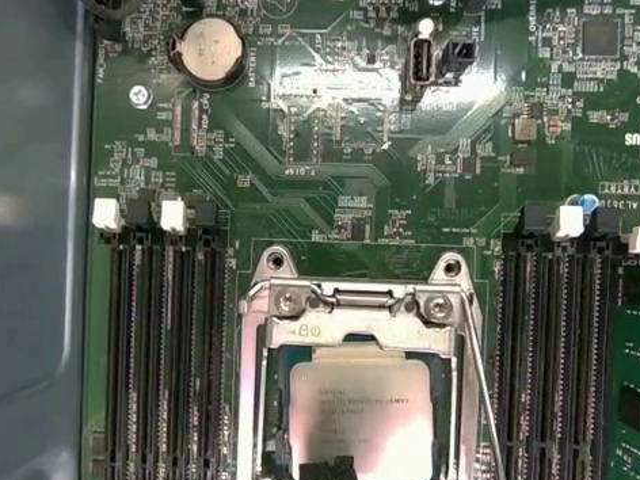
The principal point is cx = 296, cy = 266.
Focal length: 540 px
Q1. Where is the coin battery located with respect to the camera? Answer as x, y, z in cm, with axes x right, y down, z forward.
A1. (-2.8, -6.8, 16.9)

